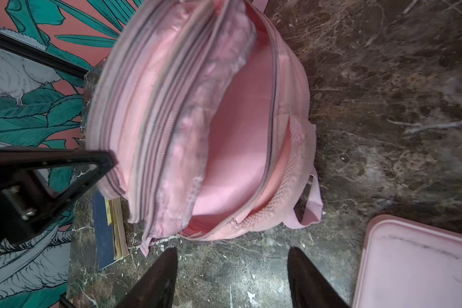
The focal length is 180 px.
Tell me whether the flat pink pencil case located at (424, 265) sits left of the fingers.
Nope
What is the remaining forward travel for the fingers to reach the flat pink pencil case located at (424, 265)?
2.5 centimetres
